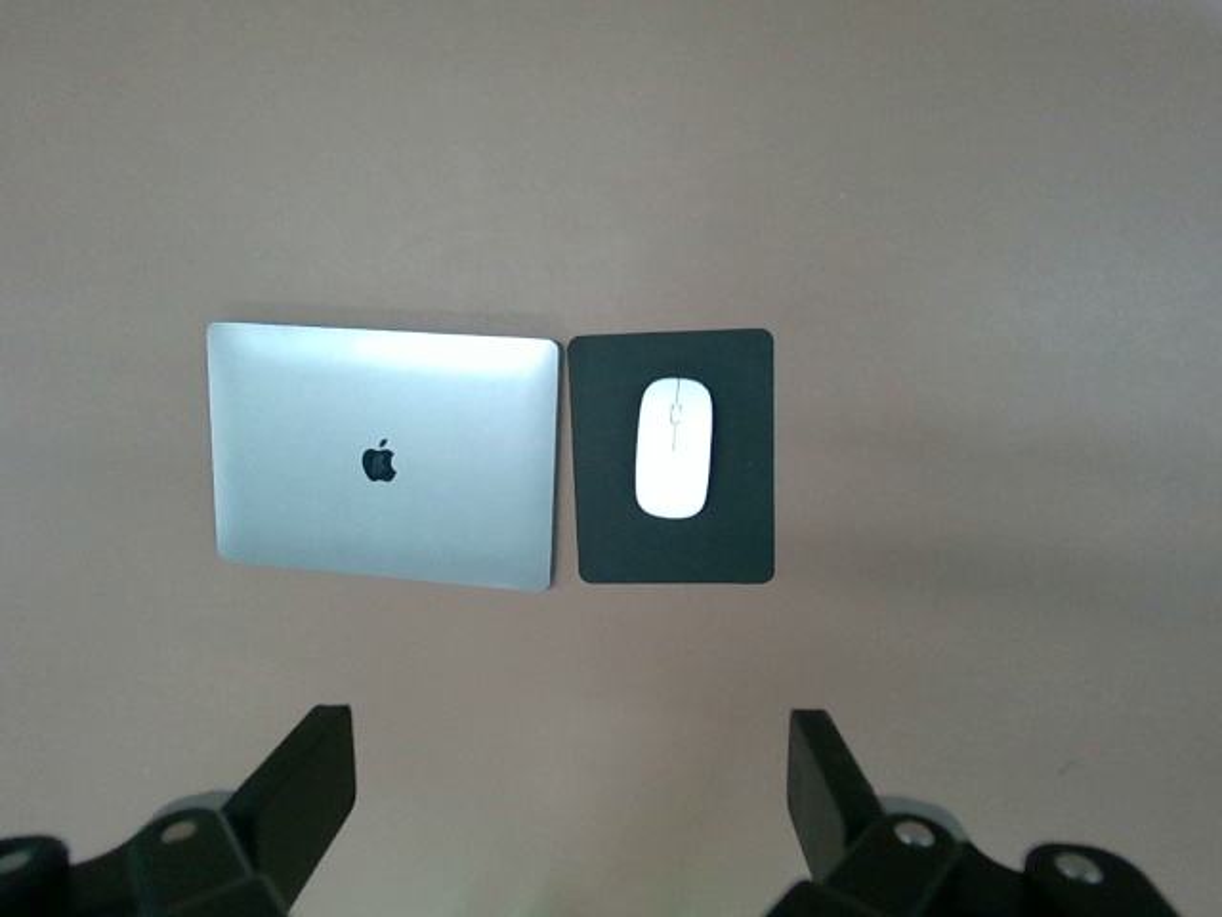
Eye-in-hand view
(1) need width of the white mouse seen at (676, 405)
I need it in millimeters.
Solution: About 56 millimeters, judging by the image.
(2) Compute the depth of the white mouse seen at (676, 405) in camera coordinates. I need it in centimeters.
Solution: Close to 58.4 centimeters.
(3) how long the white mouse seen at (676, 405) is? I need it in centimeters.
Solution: Approximately 11.2 centimeters.
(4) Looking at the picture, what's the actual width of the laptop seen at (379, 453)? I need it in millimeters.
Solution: About 209 millimeters across.
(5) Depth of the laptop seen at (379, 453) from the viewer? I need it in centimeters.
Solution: Roughly 62.3 centimeters from the viewpoint.
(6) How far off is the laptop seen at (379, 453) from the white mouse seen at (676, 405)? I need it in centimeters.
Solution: Around 25.4 centimeters, point to point.
